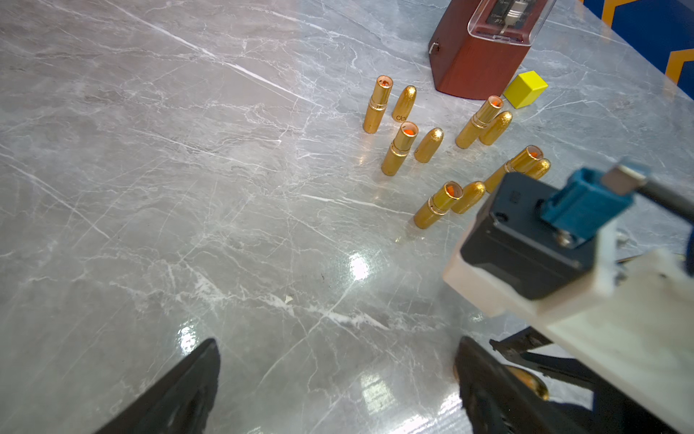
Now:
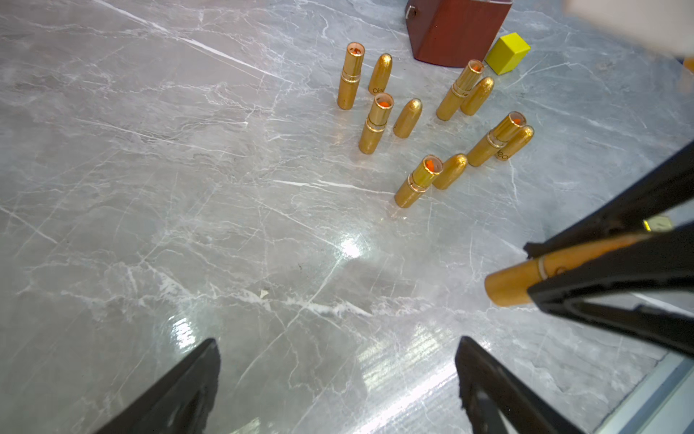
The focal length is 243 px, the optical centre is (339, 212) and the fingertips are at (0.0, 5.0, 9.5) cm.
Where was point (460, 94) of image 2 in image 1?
[479, 126]
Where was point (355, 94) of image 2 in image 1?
[380, 121]
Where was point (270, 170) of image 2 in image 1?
[299, 185]
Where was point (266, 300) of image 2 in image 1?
[290, 306]
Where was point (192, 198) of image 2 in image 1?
[228, 205]
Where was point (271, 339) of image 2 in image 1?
[293, 343]
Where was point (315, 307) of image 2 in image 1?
[335, 317]
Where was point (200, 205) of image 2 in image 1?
[234, 213]
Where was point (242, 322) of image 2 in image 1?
[267, 324]
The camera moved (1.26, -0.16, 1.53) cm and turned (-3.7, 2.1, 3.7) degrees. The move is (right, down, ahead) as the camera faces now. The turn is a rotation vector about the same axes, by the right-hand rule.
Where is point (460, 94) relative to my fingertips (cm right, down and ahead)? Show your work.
In image 1: (479, 126)
Lens distortion: small
Corrected for the turn = (479, 126) rotated by (3.7, -2.1, -3.7) degrees = (465, 101)
Shift in y = 101 - 94 = 7 px, too small to triangulate
Depth by eye ≈ 24.6 cm
Right of the camera ≈ 12.2 cm
Down from the camera ≈ -11.1 cm
Offset = (right, down, depth) - fingertips = (12.2, -11.1, 24.6) - (0.0, 5.0, 9.5) = (12.2, -16.1, 15.1) cm
If I closed now, would that point be between the fingertips? no
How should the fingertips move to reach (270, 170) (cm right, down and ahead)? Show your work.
In image 1: (299, 185)
Lens distortion: small
Corrected for the turn = (299, 185) rotated by (3.7, -2.1, -3.7) degrees = (287, 172)
Shift in x = 287 - 270 = 17 px
Pixels from centre = 287 - 339 = -52 px
Depth = (focal length × move right - pixels from centre × move ahead) / shift = (243 × 1.26 - (-52) × 1.53) / 17 = (306.18 - (-79.56)) / 17 = 385.74 / 17 = 22.7 cm
Right of the camera ≈ -6.4 cm
Down from the camera ≈ -3.7 cm
Offset = (right, down, depth) - fingertips = (-6.4, -3.7, 22.7) - (0.0, 5.0, 9.5) = (-6.4, -8.7, 13.2) cm
If I closed now, would that point be between the fingertips? no
